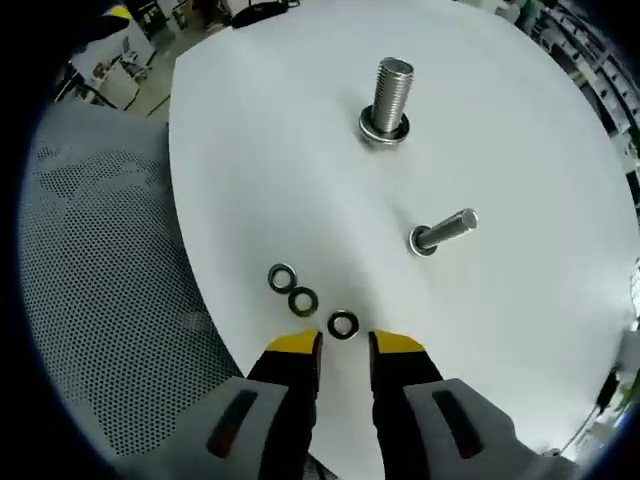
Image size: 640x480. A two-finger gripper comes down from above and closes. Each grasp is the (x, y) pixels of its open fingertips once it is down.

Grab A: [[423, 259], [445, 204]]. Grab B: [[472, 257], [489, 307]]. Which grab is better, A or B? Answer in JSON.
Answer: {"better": "A", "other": "misses"}

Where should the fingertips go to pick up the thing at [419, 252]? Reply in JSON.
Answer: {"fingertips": [[428, 205], [451, 261]]}

